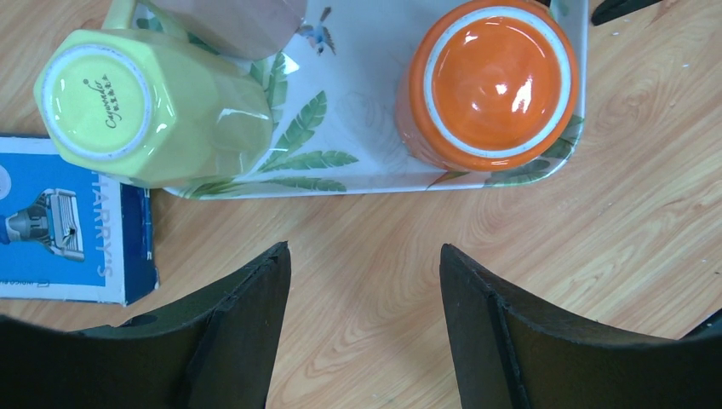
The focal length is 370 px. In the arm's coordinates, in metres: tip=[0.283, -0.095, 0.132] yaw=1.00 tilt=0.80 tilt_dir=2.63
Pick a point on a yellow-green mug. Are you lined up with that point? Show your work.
Yellow-green mug: pixel (157, 112)
Where the gripper would land if it went straight down: (374, 216)
Error right in the picture ≈ -0.089 m
Error up in the picture ≈ 0.055 m
Picture right, in the arm's axes = (cos(yaw), sin(yaw)) = (cos(1.00), sin(1.00)) = (0.540, 0.841)
Picture up, in the arm's axes = (-sin(yaw), cos(yaw)) = (-0.841, 0.540)
Move = error right × picture right + error up × picture up = -0.089 × (0.540, 0.841) + 0.055 × (-0.841, 0.540) = (-0.094, -0.045) m
Target = tip + move = (0.283, -0.095) + (-0.094, -0.045) = (0.189, -0.140) m
Distance to move = √((-0.094)² + (-0.045)²) = 0.104 m
Lined up (within 0.02 m)? 0.104 ≥ 0.02, so no
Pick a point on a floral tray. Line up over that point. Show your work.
Floral tray: pixel (329, 78)
Where the gripper would land if it went straight down: (374, 216)
Error right in the picture ≈ -0.032 m
Error up in the picture ≈ 0.097 m
Picture right, in the arm's axes = (cos(yaw), sin(yaw)) = (cos(1.00), sin(1.00)) = (0.540, 0.841)
Picture up, in the arm's axes = (-sin(yaw), cos(yaw)) = (-0.841, 0.540)
Move = error right × picture right + error up × picture up = -0.032 × (0.540, 0.841) + 0.097 × (-0.841, 0.540) = (-0.099, 0.025) m
Target = tip + move = (0.283, -0.095) + (-0.099, 0.025) = (0.184, -0.070) m
Distance to move = √((-0.099)² + 0.025²) = 0.102 m
Lined up already (within 0.02 m)? 0.102 ≥ 0.02, so no
